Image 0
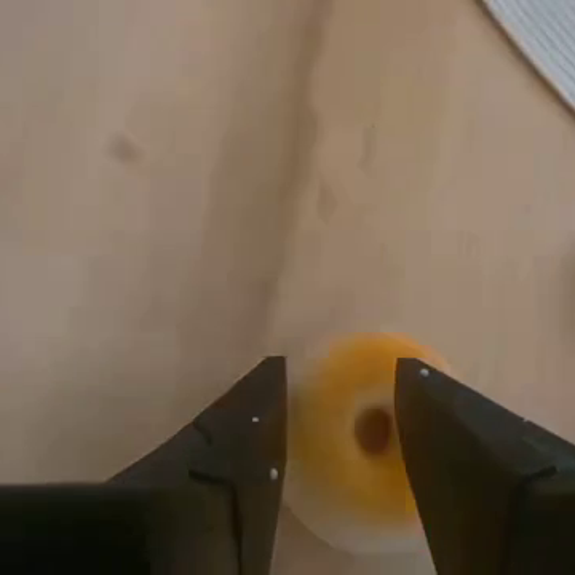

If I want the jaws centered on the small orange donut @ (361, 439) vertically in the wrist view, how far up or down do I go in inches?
0.6 in down
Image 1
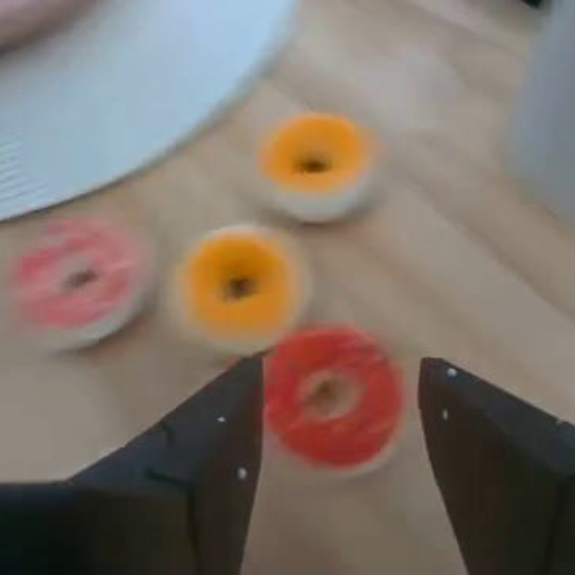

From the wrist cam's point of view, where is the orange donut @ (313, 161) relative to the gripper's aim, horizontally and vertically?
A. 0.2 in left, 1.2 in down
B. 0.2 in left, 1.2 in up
B. 0.2 in left, 1.2 in up
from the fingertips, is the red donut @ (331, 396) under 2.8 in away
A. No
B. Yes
B. Yes
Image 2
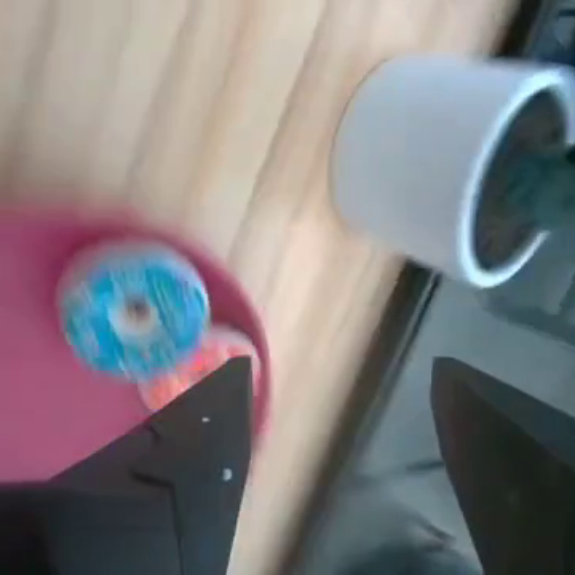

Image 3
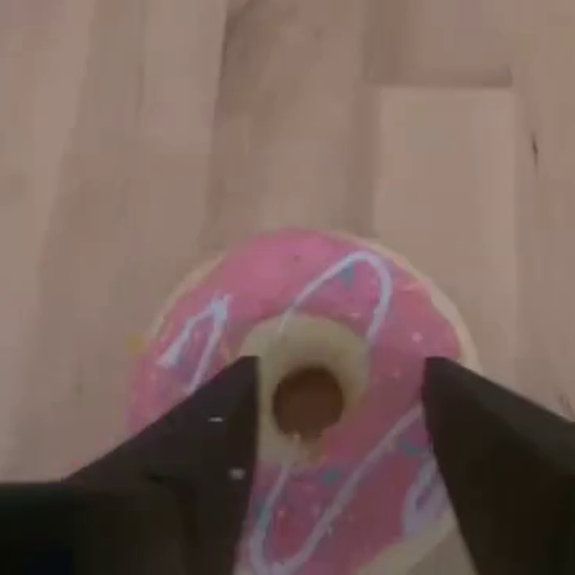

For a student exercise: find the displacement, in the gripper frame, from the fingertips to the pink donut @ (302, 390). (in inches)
0.4 in left, 0.3 in down, 0.3 in forward
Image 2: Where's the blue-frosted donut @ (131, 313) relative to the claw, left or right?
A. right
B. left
B. left
